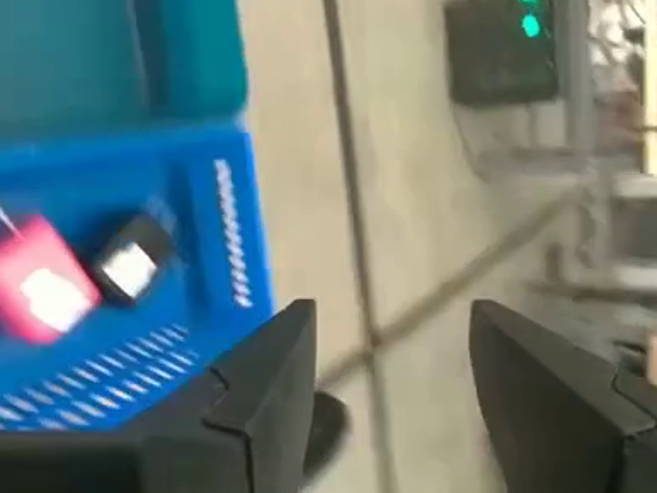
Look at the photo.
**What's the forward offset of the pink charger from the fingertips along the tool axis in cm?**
I'd say 8.9 cm.

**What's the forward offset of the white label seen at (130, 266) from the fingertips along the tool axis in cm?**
I'd say 12.6 cm.

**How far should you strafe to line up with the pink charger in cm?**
Looks like 12.7 cm left.

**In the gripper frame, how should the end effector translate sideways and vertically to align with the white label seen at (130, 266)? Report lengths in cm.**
Shift 10.4 cm left and 4.7 cm down.

